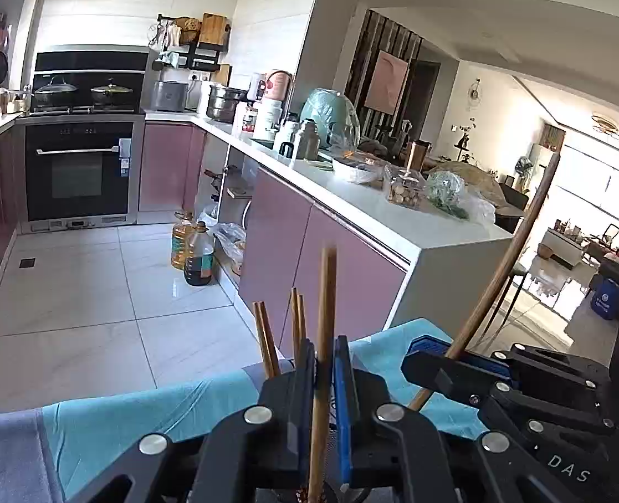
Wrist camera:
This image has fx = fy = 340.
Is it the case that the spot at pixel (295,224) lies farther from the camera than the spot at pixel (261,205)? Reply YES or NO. NO
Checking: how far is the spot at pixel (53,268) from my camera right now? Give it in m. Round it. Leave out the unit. 1.5
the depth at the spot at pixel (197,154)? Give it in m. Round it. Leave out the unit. 2.1
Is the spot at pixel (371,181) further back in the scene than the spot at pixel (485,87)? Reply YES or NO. NO
